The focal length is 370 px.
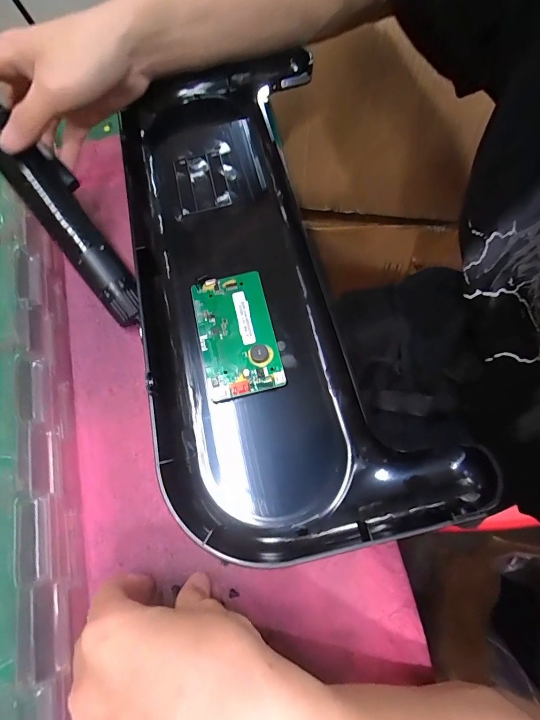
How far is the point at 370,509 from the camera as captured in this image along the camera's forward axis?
0.793 ft

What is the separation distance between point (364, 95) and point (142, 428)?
48.3 cm

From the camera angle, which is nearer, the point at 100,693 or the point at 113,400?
the point at 100,693

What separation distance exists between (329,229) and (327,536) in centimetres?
54.2

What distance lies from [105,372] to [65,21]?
24.5 centimetres

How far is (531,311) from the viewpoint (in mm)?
321

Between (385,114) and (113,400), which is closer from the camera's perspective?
(113,400)

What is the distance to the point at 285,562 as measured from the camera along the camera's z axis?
207 mm

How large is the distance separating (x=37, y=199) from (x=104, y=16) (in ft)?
0.434

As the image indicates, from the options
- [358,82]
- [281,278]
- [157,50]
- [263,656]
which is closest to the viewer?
[263,656]

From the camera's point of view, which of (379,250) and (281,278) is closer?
(281,278)

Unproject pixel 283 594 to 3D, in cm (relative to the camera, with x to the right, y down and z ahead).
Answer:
(0.9, 15.0, 23.6)

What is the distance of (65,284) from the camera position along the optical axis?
34.7 cm

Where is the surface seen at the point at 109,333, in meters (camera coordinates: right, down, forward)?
(-0.141, -0.023, 0.322)

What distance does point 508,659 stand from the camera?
686mm

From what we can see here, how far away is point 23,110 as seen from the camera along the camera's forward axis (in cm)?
25.6

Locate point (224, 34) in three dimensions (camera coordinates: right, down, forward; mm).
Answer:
(-36, -256, 289)

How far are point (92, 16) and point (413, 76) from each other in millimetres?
367

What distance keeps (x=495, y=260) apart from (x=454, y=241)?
0.347 m

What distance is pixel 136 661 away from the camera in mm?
151

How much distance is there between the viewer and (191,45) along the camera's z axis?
0.928 feet

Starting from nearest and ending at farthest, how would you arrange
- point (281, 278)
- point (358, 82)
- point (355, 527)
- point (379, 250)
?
point (355, 527)
point (281, 278)
point (358, 82)
point (379, 250)

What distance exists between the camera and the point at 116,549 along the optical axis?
10.13 inches
